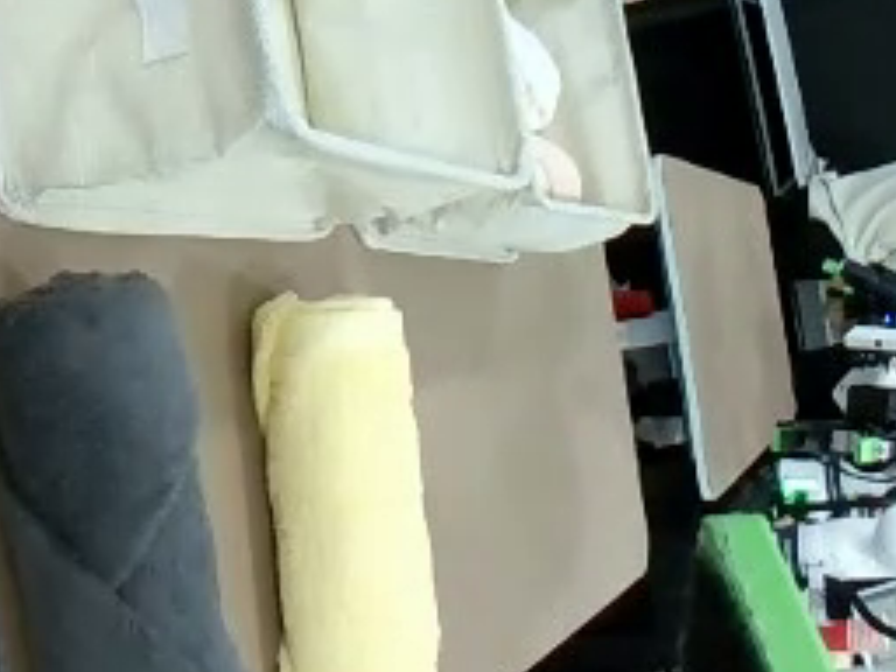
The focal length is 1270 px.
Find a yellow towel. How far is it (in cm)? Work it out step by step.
Pixel: (362, 638)
Opposite edges: (273, 520), (422, 506)
Span in pixels = sqrt((422 - 273)^2 + (520 - 506)^2) = 150 px
Physical span: about 7.3 cm
Distance = focal length * physical span / span in pixels = 1270 * 7.3 / 150 = 61.8 cm
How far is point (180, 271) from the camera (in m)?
0.590
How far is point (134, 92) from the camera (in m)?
0.471
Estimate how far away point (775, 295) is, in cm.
289.8
